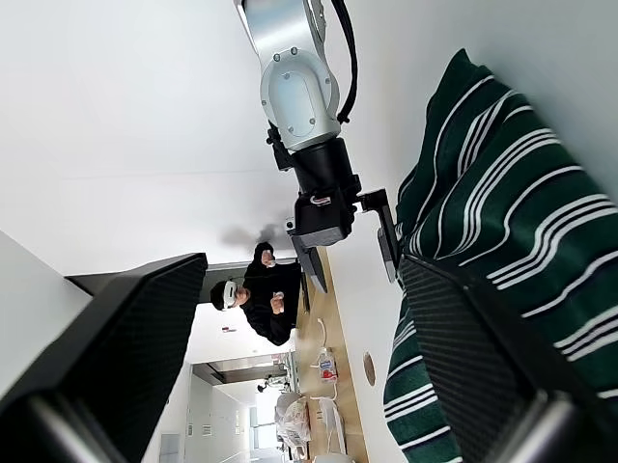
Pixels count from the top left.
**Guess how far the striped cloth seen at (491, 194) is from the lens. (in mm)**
163 millimeters.

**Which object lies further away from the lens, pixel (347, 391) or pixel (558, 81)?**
Pixel (347, 391).

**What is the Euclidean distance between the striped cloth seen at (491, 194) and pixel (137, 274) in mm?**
174 millimeters.

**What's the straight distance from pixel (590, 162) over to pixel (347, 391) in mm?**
575 millimeters.

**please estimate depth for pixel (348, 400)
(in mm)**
588 millimeters.

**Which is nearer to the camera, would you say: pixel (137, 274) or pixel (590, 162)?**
Pixel (137, 274).

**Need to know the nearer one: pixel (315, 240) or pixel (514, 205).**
Pixel (514, 205).

